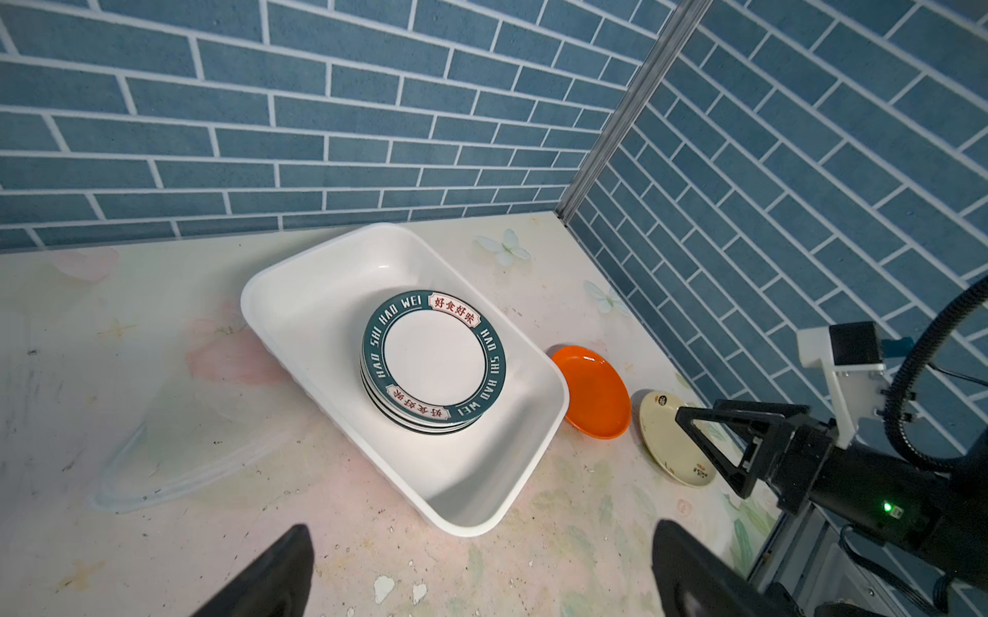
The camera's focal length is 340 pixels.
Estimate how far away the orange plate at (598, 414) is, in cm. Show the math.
True size ≈ 14.0 cm
Edge pixels: (584, 348), (604, 438)
Apparent size = sqrt((604 - 584)^2 + (438 - 348)^2) = 92 px
Distance = focal length * true size / apparent size = 340 * 14.0 / 92 = 51.7 cm
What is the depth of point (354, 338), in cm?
45.8
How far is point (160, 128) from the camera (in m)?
0.370
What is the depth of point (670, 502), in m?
0.512
